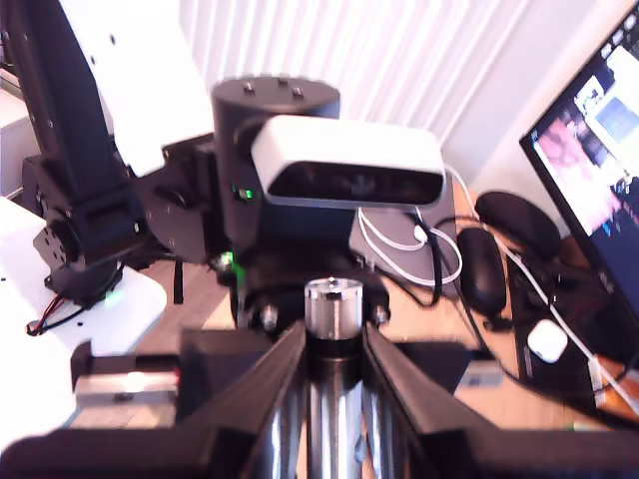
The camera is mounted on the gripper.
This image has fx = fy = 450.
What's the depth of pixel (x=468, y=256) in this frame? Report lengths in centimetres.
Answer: 72.5 cm.
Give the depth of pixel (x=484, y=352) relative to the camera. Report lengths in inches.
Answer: 8.3 in.
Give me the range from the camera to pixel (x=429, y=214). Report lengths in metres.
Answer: 0.817 m.
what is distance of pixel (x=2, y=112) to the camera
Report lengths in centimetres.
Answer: 79.9 cm.
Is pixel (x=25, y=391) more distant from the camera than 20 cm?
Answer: Yes.
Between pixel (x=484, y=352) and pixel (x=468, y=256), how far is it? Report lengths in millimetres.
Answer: 537 mm.
